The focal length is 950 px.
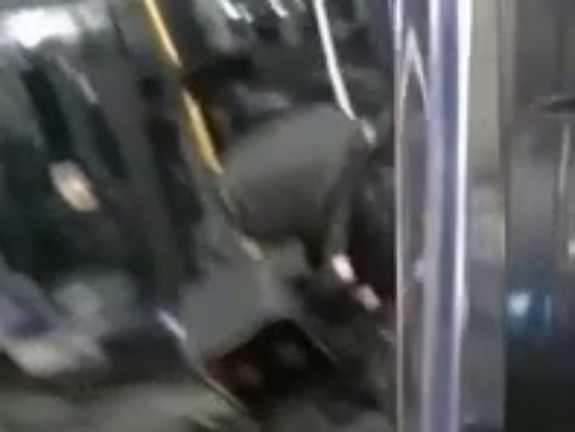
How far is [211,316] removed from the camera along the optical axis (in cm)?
35.2

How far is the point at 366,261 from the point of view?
0.365 meters

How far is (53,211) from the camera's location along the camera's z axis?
376.5 centimetres

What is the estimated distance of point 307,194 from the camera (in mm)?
385

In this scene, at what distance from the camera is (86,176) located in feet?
11.857

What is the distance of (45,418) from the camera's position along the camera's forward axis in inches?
165.77

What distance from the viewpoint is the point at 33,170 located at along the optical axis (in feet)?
12.344

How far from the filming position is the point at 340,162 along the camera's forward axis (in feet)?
1.287

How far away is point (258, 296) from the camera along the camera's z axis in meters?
0.345
